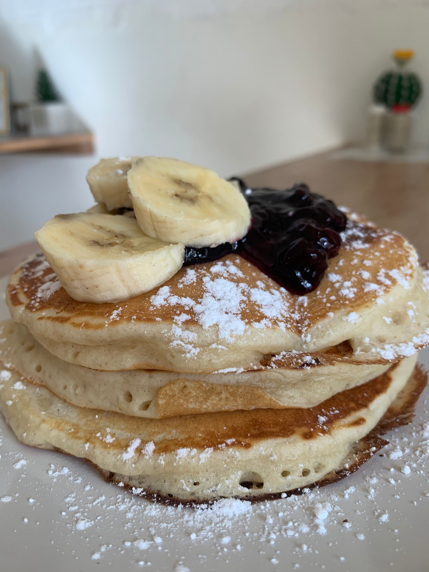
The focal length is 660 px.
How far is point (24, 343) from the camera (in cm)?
19.2
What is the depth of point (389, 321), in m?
0.171
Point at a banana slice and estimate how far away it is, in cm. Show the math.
Location: (106, 256)
Edge pixels: (38, 241), (177, 270)
Span in pixels = sqrt((177 - 38)**2 + (270 - 241)**2) = 142 px
True span ~ 3.5 cm
Distance from the camera = focal length * true span / span in pixels = 660 * 3.5 / 142 = 16.3 cm
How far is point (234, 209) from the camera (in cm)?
18.1
